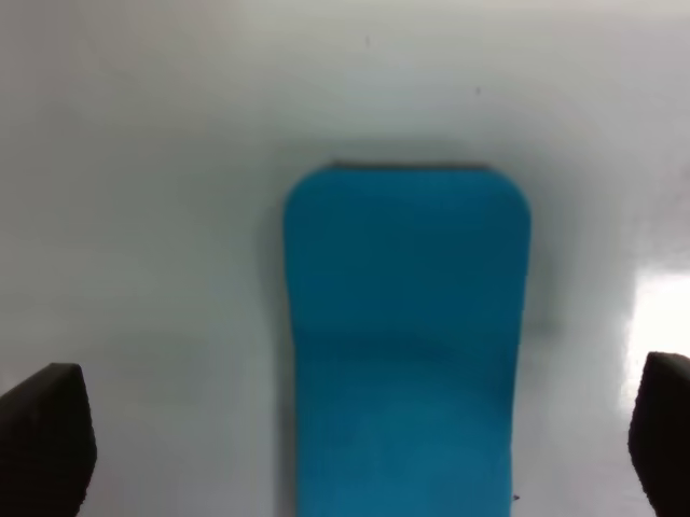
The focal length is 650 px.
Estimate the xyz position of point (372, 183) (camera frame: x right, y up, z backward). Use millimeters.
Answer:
(8, 20, -163)

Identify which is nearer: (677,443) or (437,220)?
(677,443)

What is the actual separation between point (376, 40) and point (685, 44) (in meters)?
0.071

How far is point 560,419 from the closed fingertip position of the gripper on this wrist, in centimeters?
7.6

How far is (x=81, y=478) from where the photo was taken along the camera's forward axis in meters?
0.115

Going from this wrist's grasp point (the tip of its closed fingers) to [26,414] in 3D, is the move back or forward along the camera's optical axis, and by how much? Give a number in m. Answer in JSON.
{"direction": "back", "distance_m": 0.023}

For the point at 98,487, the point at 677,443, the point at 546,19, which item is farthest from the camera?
the point at 98,487

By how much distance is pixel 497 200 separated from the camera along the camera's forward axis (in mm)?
161

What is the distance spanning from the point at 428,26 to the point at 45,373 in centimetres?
11.0

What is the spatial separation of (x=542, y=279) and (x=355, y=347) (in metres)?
0.052

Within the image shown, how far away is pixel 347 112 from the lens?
0.527ft

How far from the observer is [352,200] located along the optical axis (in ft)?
0.539

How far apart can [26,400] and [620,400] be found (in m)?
0.141

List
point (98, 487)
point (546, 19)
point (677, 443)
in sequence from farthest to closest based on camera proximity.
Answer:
point (98, 487), point (546, 19), point (677, 443)

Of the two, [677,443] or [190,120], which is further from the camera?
[190,120]

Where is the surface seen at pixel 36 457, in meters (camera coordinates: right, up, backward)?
(-0.046, -0.029, -0.099)

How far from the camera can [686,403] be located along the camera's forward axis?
10.5cm

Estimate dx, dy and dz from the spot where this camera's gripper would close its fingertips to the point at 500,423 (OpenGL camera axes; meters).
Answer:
(0.037, -0.012, -0.052)

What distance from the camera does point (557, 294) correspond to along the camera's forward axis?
6.62 inches

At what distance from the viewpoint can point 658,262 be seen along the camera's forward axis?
6.45 inches

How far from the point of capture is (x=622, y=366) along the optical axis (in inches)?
6.68

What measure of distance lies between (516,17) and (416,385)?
94 mm

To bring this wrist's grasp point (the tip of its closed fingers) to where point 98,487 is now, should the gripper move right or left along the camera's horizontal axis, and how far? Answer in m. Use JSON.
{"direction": "left", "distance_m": 0.079}

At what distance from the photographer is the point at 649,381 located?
0.116 metres

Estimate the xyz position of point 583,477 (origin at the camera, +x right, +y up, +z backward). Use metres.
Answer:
(0.065, -0.058, -0.176)

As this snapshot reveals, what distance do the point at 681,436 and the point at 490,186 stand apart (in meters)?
0.074

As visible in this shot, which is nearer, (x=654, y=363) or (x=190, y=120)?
(x=654, y=363)
